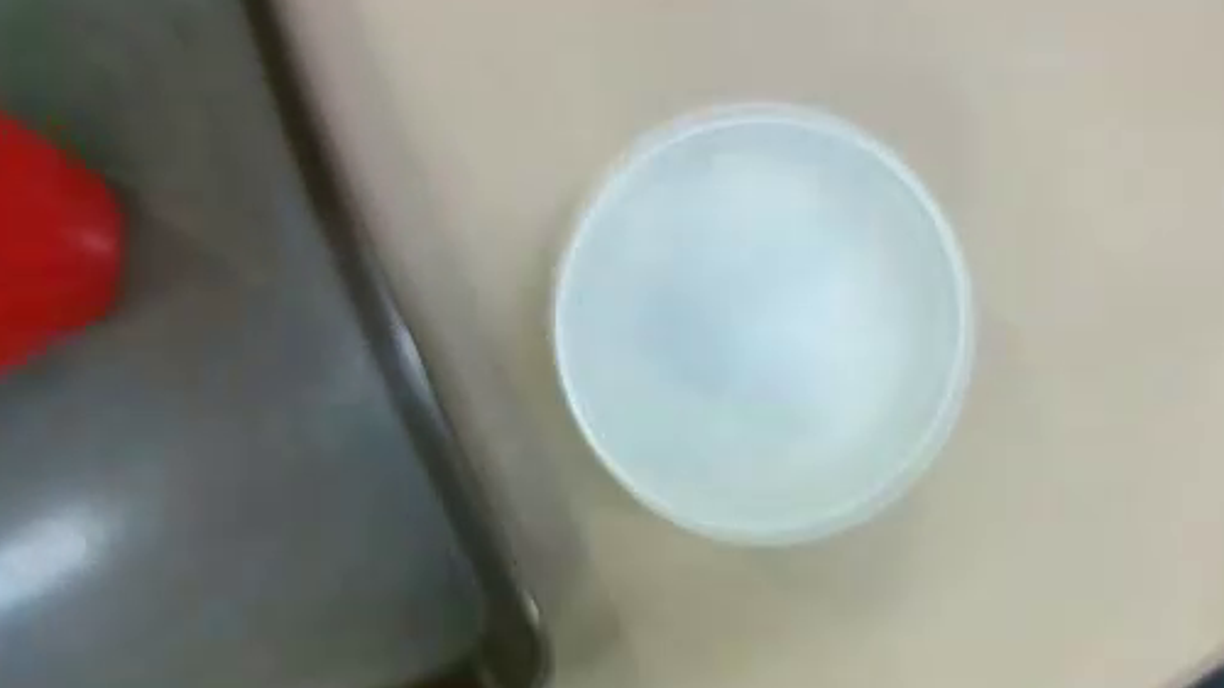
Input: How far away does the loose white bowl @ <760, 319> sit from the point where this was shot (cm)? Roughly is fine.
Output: 26 centimeters
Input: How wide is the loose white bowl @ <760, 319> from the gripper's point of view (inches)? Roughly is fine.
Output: 5 inches
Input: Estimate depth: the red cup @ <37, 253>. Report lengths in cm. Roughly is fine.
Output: 19 centimeters
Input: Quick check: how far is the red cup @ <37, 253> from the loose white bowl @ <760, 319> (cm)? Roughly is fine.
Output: 20 centimeters
